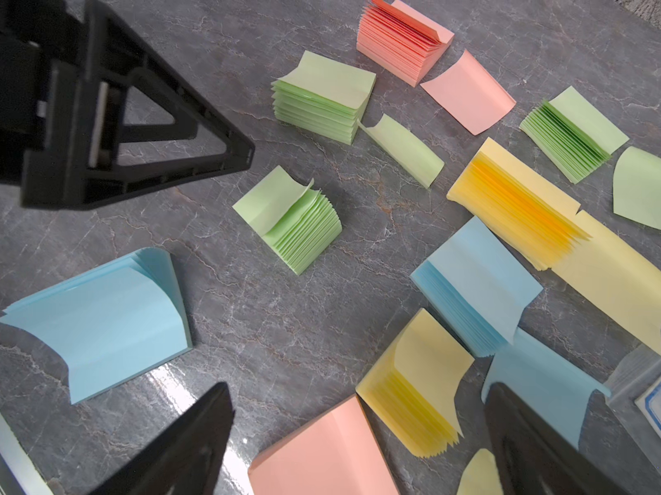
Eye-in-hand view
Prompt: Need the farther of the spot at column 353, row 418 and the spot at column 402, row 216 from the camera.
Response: the spot at column 402, row 216

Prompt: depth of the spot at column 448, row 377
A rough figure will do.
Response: 20 centimetres

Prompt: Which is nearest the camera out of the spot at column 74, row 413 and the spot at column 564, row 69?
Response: the spot at column 74, row 413

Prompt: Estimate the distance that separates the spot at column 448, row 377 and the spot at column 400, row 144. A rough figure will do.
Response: 20 centimetres

